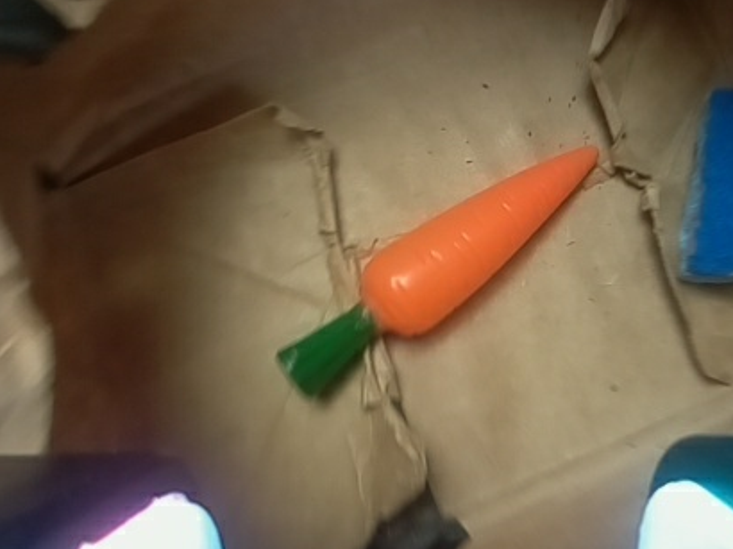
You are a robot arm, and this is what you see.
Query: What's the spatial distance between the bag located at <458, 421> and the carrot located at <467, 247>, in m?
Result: They're about 0.059 m apart.
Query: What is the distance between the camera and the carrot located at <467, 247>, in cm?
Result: It's 18.4 cm away.
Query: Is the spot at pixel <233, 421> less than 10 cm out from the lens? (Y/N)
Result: N
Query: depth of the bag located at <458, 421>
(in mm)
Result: 196 mm, roughly.
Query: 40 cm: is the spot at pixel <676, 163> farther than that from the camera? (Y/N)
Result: N
